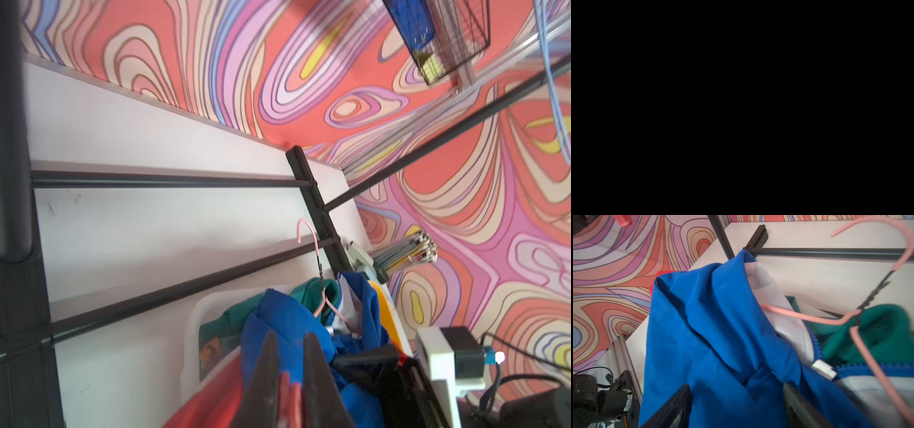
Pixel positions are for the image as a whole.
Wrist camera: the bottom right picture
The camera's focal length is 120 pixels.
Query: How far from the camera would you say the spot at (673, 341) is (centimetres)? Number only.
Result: 12.3
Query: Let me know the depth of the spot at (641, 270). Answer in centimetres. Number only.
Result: 48.9
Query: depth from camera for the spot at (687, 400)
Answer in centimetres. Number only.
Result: 8.9
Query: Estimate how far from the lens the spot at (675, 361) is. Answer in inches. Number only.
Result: 4.6
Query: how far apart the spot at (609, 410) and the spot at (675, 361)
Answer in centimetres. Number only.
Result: 35.8
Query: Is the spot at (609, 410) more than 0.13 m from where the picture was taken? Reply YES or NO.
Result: YES
